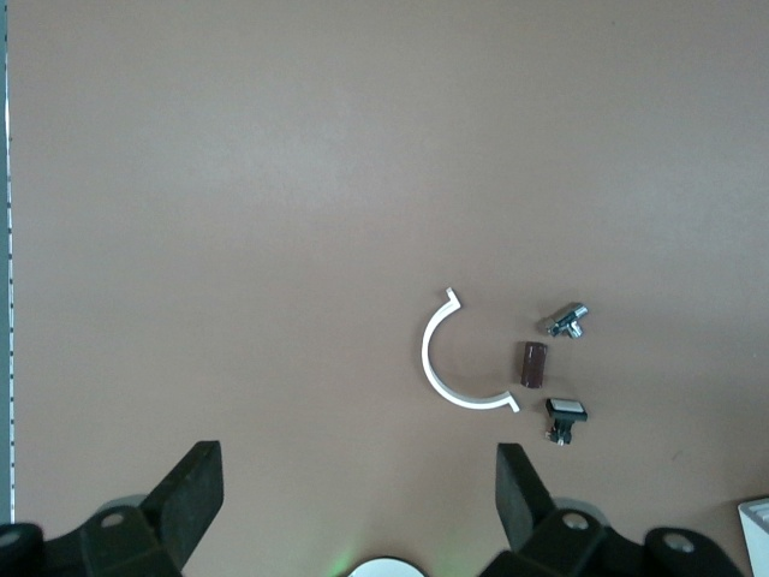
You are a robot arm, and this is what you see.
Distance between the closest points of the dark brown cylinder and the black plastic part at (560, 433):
3.0 cm
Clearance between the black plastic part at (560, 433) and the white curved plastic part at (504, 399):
4.3 cm
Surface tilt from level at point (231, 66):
0 degrees
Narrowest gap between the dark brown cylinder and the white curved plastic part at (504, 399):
2.2 cm
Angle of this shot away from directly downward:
10 degrees
